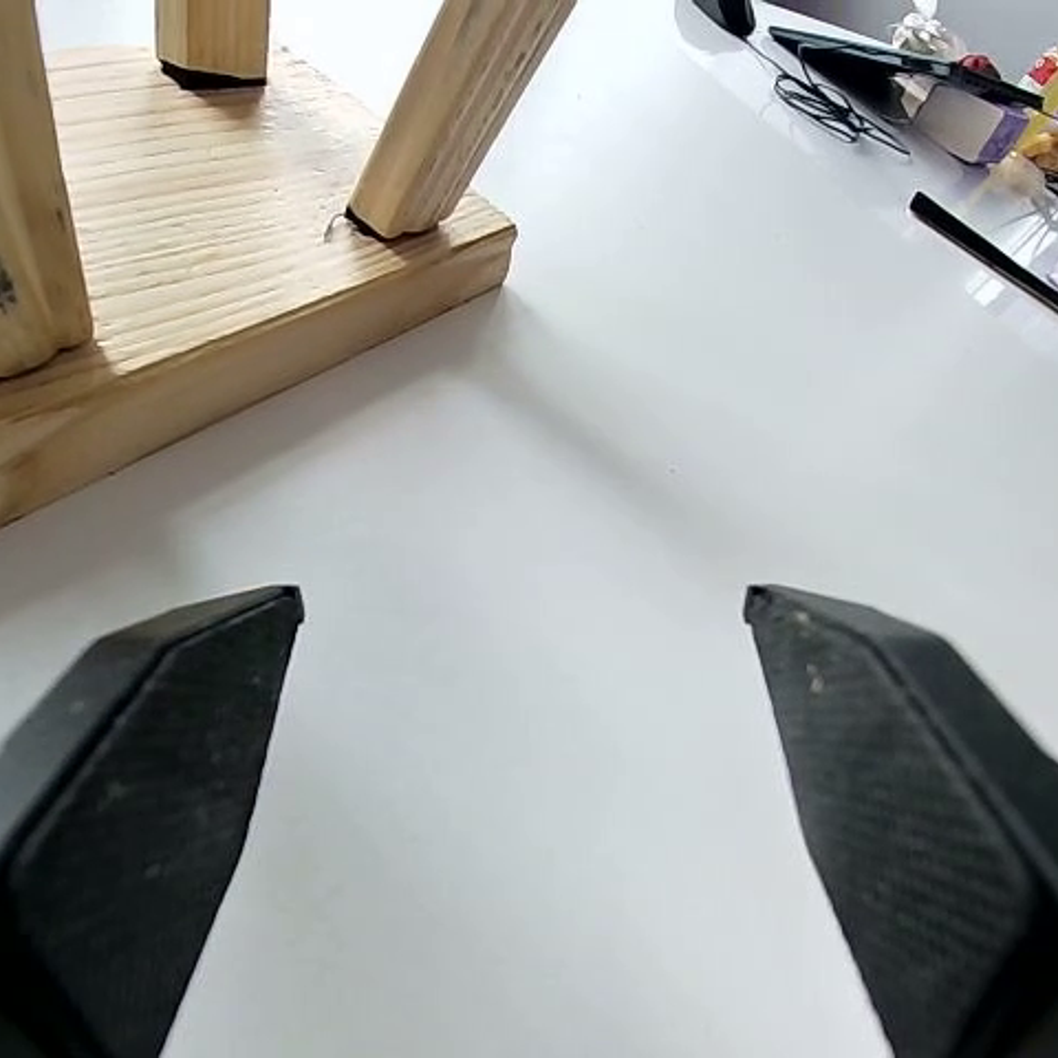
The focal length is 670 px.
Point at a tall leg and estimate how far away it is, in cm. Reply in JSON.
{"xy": [483, 49], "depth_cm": 17.2}
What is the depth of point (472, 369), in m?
0.233
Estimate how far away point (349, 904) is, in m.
0.126
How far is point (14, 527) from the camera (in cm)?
14.5
